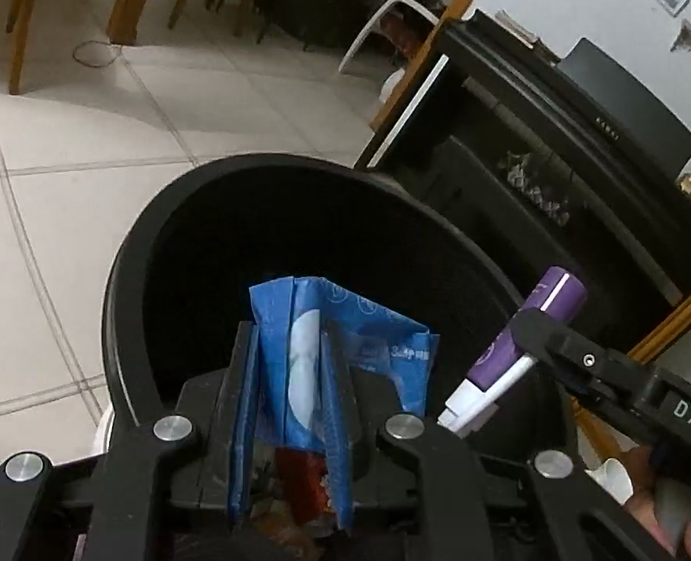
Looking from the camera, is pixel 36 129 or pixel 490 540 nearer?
pixel 490 540

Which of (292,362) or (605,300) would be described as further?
(605,300)

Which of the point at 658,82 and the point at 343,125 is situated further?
the point at 343,125

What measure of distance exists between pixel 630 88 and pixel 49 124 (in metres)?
1.99

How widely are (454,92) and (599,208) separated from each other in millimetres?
842

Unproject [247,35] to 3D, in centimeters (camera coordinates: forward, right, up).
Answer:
(254.9, -56.0, 143.8)

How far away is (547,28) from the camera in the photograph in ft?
5.88

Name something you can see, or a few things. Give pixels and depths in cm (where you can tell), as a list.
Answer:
- blue wrapper [301,354]: 11.3 cm
- black round bin [176,244]

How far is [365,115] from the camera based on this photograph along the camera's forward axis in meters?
2.60

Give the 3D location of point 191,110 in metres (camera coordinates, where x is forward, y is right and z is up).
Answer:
(1.725, -0.592, 0.656)

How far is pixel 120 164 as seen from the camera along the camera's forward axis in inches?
52.31

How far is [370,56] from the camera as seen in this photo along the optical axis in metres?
3.34

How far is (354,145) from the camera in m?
2.26

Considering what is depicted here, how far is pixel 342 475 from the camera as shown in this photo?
0.08 m

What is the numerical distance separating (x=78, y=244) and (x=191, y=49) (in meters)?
1.46

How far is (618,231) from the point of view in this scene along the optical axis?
4.368 feet

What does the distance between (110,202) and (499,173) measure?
3.896 feet

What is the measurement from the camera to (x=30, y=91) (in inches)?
50.54
